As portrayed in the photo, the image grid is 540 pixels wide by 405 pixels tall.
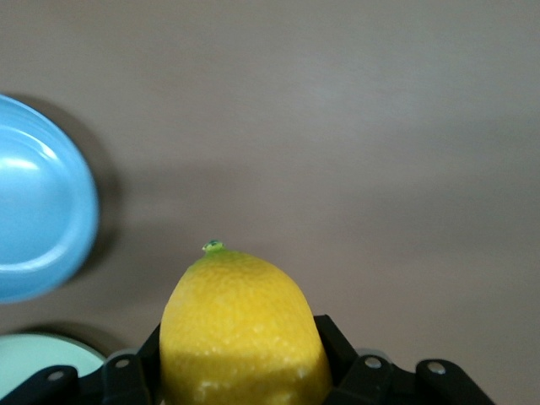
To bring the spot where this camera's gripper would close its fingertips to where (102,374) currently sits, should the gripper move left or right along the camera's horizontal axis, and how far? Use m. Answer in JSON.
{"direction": "left", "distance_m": 0.044}

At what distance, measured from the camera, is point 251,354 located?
0.329 ft

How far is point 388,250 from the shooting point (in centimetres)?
35.5

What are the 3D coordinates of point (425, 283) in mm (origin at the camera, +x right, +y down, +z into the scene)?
(174, 91, 367)

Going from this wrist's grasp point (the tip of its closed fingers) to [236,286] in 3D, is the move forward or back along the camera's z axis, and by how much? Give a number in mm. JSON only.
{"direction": "back", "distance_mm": 49}

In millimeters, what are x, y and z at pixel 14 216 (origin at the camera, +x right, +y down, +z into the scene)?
(-246, 12, 309)

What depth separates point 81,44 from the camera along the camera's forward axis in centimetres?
29.1

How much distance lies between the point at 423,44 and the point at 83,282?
16.40 inches

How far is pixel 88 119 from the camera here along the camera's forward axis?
0.305 metres

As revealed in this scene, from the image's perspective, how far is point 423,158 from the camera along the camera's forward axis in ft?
1.105

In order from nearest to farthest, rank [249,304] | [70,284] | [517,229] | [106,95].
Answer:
[249,304], [106,95], [70,284], [517,229]

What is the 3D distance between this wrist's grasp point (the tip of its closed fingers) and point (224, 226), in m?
0.180

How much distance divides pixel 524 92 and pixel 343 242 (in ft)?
0.789

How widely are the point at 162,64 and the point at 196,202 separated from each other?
0.435 ft

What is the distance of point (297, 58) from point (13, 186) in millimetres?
293

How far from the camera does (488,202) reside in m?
0.353

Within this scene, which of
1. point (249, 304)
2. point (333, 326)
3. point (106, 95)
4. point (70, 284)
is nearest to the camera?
point (249, 304)

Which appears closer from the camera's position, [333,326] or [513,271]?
[333,326]

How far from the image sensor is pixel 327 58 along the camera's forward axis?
0.310 metres

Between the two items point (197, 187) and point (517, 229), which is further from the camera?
point (517, 229)

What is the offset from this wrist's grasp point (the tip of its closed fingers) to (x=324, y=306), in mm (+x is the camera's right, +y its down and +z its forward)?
(69, 55, 199)

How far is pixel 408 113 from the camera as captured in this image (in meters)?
0.326

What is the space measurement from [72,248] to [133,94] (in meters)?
0.160

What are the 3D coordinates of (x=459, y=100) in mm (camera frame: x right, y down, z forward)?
(190, -104, 328)

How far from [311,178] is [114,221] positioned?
203 mm

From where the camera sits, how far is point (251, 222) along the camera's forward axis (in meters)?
0.337

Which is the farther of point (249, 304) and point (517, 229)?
point (517, 229)
